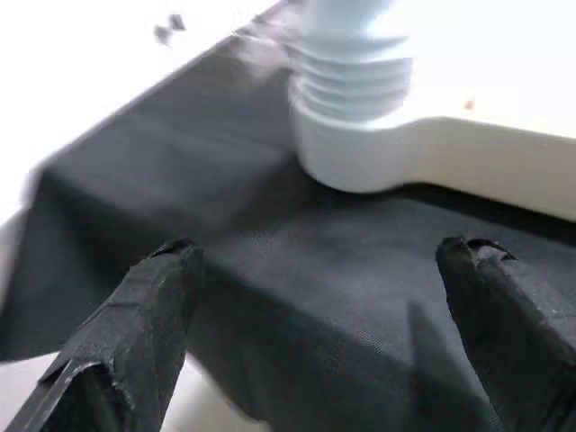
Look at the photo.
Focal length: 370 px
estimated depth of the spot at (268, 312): 5 inches.
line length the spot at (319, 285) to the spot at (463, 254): 2 inches.
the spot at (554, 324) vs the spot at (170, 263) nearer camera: The spot at (554, 324).
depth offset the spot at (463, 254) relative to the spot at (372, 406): -1 inch.
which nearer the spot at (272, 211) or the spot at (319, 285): The spot at (319, 285).
